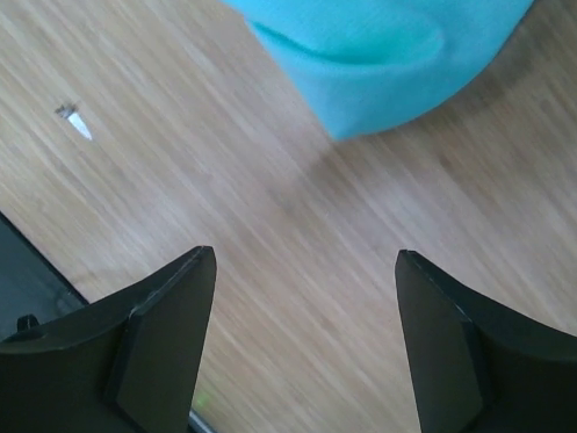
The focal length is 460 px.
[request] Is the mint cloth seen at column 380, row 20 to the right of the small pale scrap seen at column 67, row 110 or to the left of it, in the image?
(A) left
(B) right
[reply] (B)
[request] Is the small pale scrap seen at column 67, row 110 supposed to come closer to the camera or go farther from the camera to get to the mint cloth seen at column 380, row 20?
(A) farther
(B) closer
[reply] (B)
